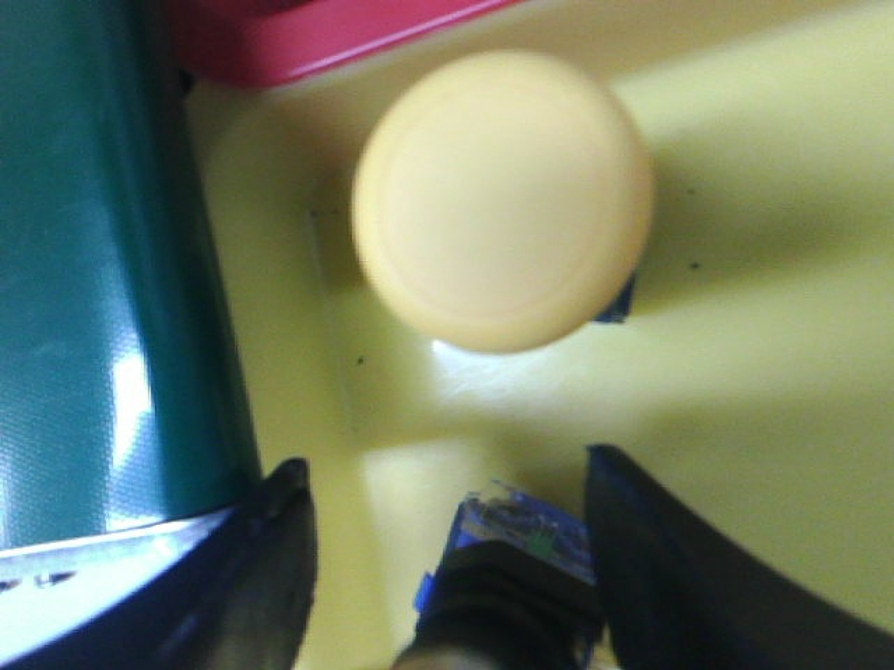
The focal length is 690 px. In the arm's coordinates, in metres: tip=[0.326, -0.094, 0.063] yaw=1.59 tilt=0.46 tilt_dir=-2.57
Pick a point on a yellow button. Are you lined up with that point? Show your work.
Yellow button: at (504, 175)
Going straight down, the gripper lands at: (511, 455)
Gap right in the picture ≈ 0.015 m
Gap up in the picture ≈ 0.049 m
Picture right, in the arm's axes = (cos(yaw), sin(yaw)) = (cos(1.59), sin(1.59)) = (-0.019, 1.000)
Picture up, in the arm's axes = (-sin(yaw), cos(yaw)) = (-1.000, -0.019)
Move = gap right * picture right + gap up * picture up = 0.015 * (-0.019, 1.000) + 0.049 * (-1.000, -0.019) = (-0.049, 0.014) m
New position = tip + move = (0.326, -0.094) + (-0.049, 0.014) = (0.277, -0.080) m
Length of the move = sqrt((-0.049)^2 + 0.014^2) = 0.051 m
Lined up (within 0.02 m)? 0.051 >= 0.02, so no
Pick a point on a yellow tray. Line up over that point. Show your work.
Yellow tray: at (743, 383)
Going straight down, the gripper lands at: (511, 455)
Gap right in the picture ≈ 0.052 m
Gap up in the picture ≈ 0.017 m
Picture right, in the arm's axes = (cos(yaw), sin(yaw)) = (cos(1.59), sin(1.59)) = (-0.019, 1.000)
Picture up, in the arm's axes = (-sin(yaw), cos(yaw)) = (-1.000, -0.019)
Move = gap right * picture right + gap up * picture up = 0.052 * (-0.019, 1.000) + 0.017 * (-1.000, -0.019) = (-0.018, 0.052) m
New position = tip + move = (0.326, -0.094) + (-0.018, 0.052) = (0.308, -0.042) m
Length of the move = sqrt((-0.018)^2 + 0.052^2) = 0.055 m
Lined up before the move (within 0.02 m)? 0.055 >= 0.02, so no
